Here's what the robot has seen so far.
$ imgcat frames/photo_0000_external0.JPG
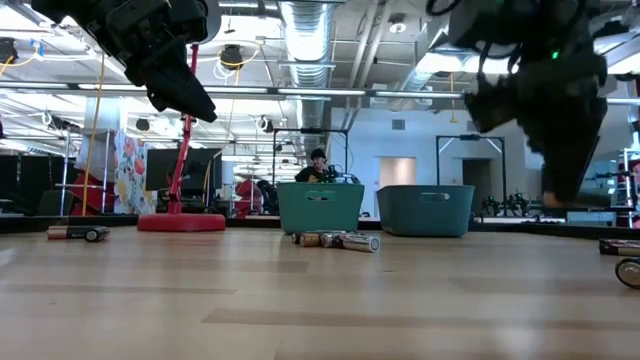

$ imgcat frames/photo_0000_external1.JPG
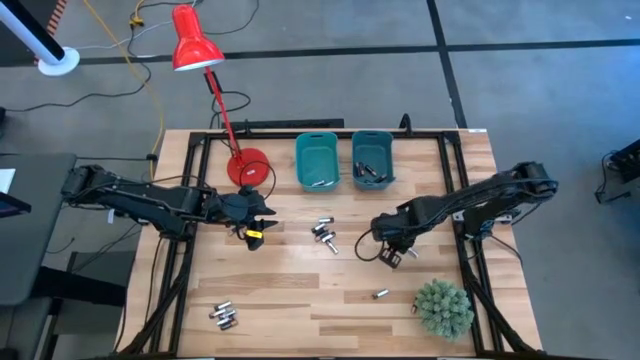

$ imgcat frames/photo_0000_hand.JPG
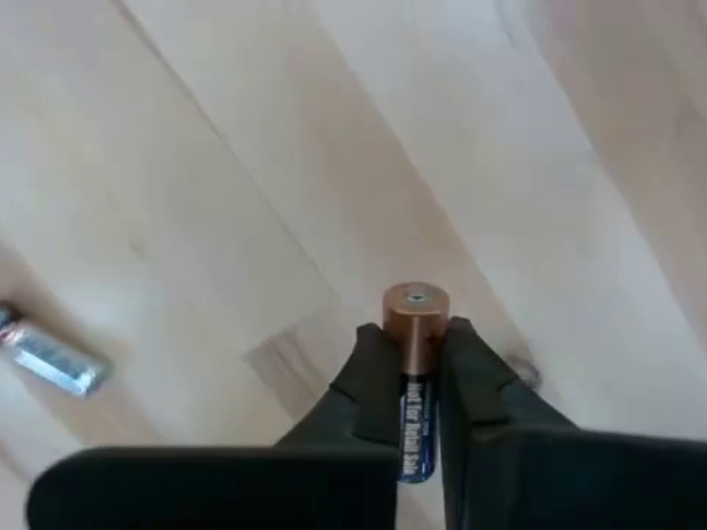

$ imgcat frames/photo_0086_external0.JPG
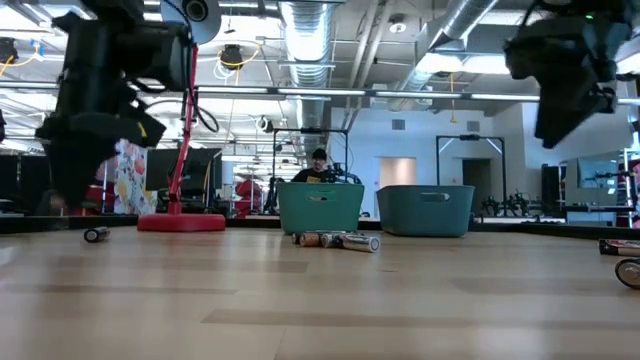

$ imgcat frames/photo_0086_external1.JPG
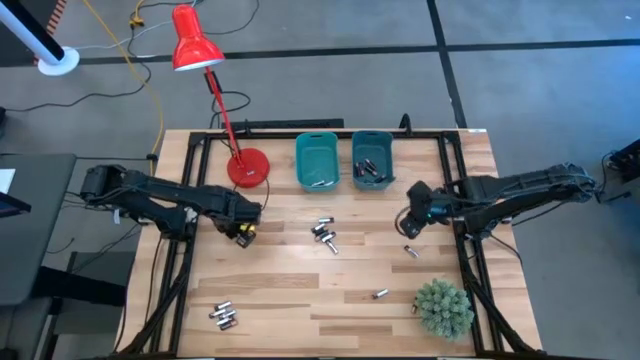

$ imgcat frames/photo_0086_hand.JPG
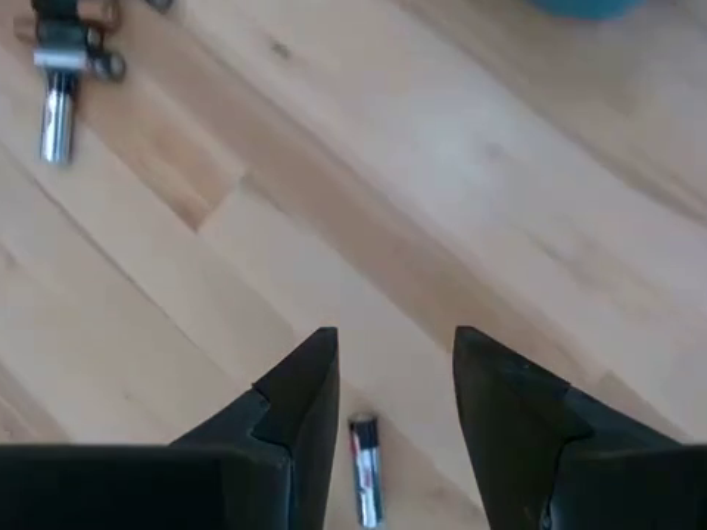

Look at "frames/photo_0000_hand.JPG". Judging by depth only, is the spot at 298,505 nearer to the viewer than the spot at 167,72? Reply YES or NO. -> YES
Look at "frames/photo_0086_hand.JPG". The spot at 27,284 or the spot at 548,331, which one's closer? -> the spot at 548,331
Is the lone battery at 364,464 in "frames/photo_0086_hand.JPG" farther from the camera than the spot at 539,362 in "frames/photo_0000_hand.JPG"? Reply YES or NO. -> YES
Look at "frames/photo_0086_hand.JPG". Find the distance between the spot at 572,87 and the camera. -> 0.218 metres
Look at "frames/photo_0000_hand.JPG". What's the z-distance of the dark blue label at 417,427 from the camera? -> 0.081 metres
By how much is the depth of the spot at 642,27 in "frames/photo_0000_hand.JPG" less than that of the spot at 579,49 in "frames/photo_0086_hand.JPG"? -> 0.098 metres
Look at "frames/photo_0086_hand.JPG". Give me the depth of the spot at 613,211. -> 0.213 metres
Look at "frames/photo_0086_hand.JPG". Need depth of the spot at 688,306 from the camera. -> 0.206 metres
